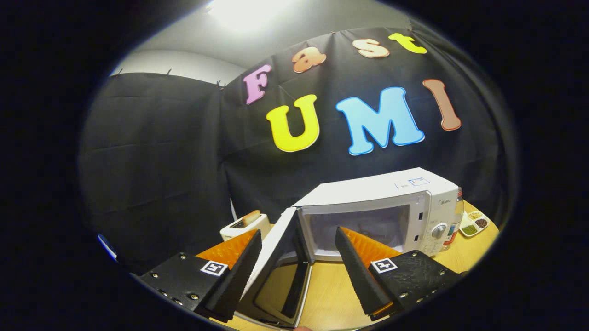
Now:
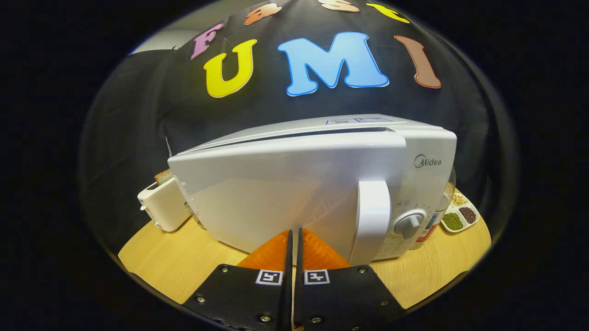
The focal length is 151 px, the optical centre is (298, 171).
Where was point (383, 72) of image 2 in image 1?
[419, 128]
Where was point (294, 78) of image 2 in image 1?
[354, 139]
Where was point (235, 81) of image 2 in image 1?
[304, 138]
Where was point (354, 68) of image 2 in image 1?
[398, 127]
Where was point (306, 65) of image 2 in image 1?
[363, 127]
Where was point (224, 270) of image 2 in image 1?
on the gripper
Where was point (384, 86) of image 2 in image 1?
[421, 140]
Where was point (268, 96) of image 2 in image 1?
[334, 153]
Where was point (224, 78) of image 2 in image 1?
[292, 133]
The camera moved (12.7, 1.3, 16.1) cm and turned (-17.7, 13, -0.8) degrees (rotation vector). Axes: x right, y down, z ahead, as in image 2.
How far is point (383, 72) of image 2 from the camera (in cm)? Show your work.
Same point in image 1: (419, 128)
Lens distortion: too large to triangulate
Depth by eye ≈ 31.5 cm
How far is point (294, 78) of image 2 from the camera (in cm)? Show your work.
Same point in image 1: (354, 139)
Lens distortion: too large to triangulate
Depth by eye ≈ 41.9 cm
